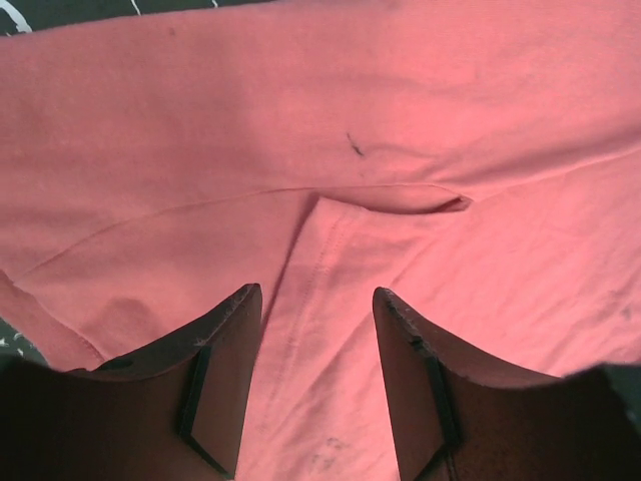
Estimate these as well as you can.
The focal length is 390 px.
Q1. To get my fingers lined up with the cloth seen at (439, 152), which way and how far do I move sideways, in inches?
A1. 2.5in to the right

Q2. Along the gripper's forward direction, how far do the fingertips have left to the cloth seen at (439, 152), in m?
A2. 0.089m

